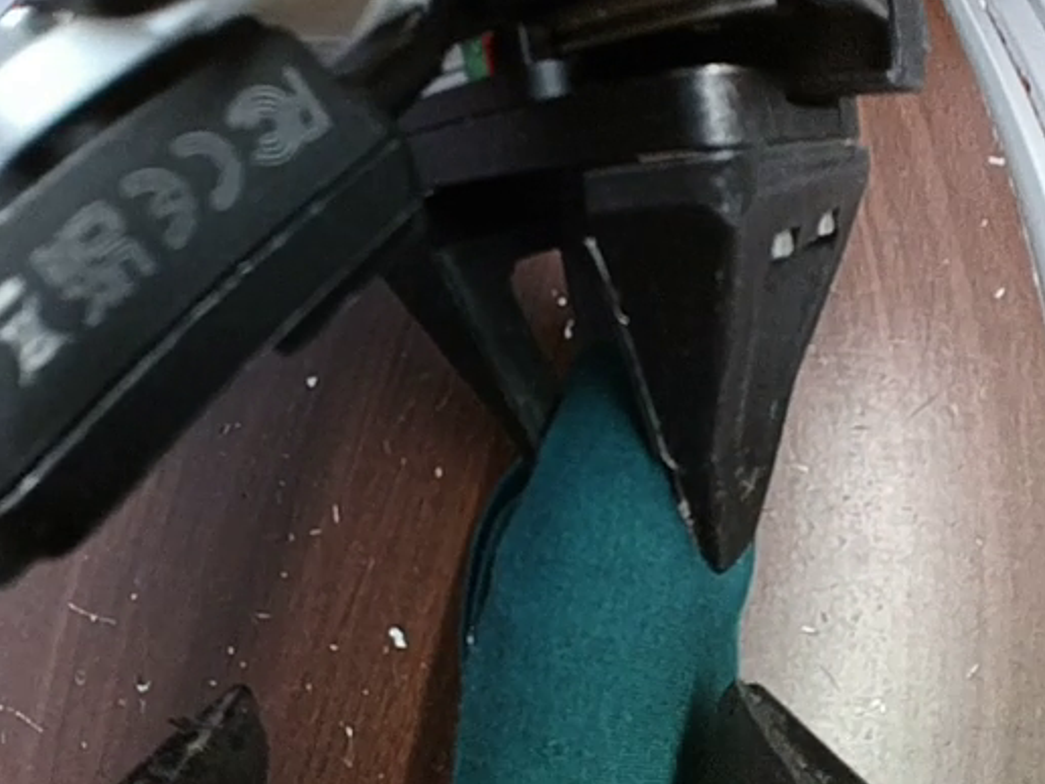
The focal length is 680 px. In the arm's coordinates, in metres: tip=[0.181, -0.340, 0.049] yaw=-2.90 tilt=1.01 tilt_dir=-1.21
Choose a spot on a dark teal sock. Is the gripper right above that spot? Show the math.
Dark teal sock: pixel (598, 655)
Where the gripper would land: (490, 724)
Gap right in the picture ≈ 0.017 m
Gap up in the picture ≈ 0.009 m
Picture right, in the arm's axes = (cos(yaw), sin(yaw)) = (cos(-2.90), sin(-2.90)) = (-0.971, -0.239)
Picture up, in the arm's axes = (-sin(yaw), cos(yaw)) = (0.239, -0.971)
Move = gap right × picture right + gap up × picture up = 0.017 × (-0.971, -0.239) + 0.009 × (0.239, -0.971) = (-0.014, -0.013) m
Goal = tip + move = (0.181, -0.340) + (-0.014, -0.013) = (0.167, -0.353) m
Length of the move = √((-0.014)² + (-0.013)²) = 0.019 m
Lined up (within 0.02 m)? 0.019 < 0.02, so yes
